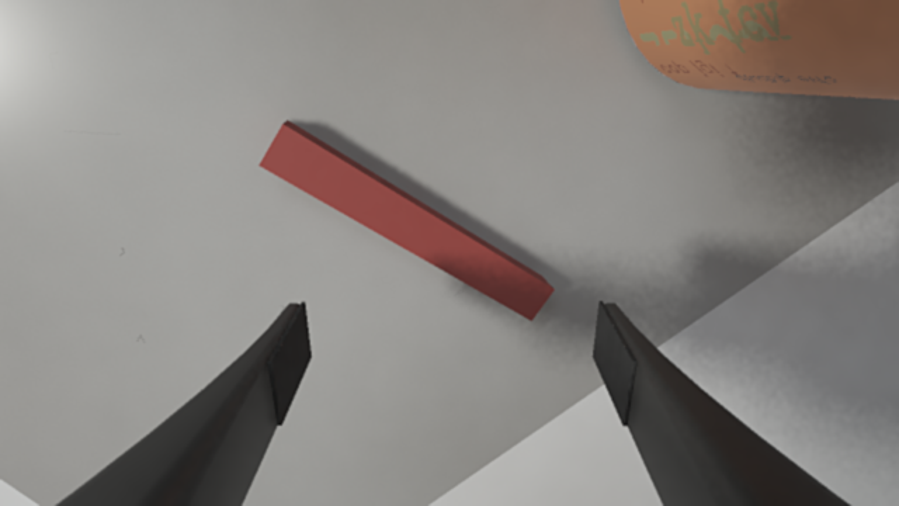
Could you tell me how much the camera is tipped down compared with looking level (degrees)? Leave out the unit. 68
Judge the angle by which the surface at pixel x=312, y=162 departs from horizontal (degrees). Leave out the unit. 0
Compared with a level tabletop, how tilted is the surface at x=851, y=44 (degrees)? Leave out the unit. 90
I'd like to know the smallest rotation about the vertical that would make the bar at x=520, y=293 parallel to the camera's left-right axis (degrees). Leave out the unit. 34
